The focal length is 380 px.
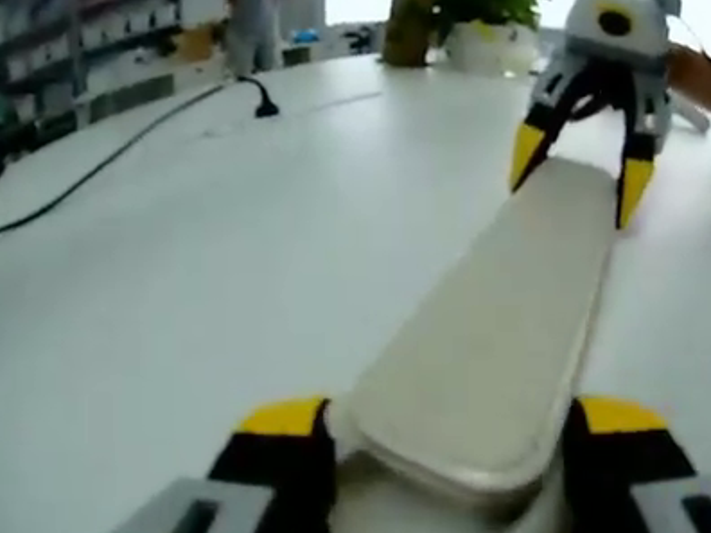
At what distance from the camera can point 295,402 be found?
10.7 centimetres

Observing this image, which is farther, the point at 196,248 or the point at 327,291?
the point at 196,248

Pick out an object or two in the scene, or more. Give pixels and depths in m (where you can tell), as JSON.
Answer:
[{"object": "long cream cutlery case", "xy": [496, 313], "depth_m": 0.124}, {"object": "black cable", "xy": [99, 167]}, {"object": "white table", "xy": [175, 297], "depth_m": 0.189}]

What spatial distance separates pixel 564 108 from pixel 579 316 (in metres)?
0.186

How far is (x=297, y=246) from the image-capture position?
219 mm

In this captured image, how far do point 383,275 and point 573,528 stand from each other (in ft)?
0.468

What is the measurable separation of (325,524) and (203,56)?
3063mm

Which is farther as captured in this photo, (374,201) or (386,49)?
(386,49)

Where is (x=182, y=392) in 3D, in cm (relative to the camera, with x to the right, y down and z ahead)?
(-7.5, 5.2, 14.0)

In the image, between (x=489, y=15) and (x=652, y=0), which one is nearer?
(x=652, y=0)

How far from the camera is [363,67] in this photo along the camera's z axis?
3.046 ft

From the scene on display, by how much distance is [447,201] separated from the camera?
251 mm

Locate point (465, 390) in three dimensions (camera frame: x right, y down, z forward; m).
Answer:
(0.030, 0.036, 0.099)

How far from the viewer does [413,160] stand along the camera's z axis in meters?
0.317

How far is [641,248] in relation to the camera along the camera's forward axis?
0.184 metres

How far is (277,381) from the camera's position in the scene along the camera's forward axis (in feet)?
0.467

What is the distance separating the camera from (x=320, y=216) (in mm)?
246

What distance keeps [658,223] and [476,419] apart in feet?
0.746
